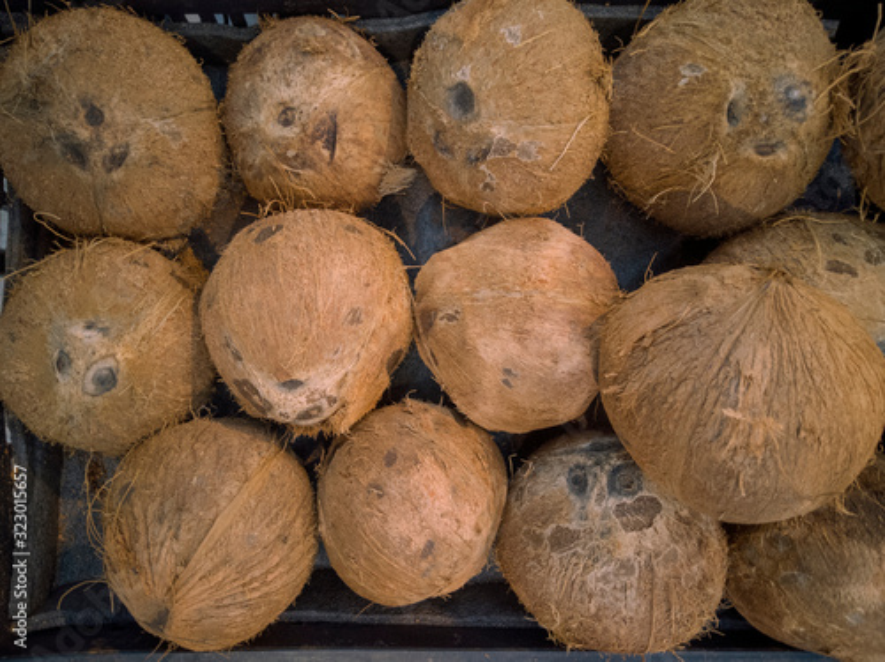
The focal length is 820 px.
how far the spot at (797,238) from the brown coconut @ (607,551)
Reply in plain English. approx 0.188 m
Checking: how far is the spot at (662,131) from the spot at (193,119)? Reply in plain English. That's roughly 0.237 m.
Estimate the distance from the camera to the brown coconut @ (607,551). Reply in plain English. That's 0.399 m.
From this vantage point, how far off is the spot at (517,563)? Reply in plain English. About 0.422 m.
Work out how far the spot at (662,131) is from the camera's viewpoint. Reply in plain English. I'd say 0.405 m.
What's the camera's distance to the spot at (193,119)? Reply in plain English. Depth: 0.423 m.
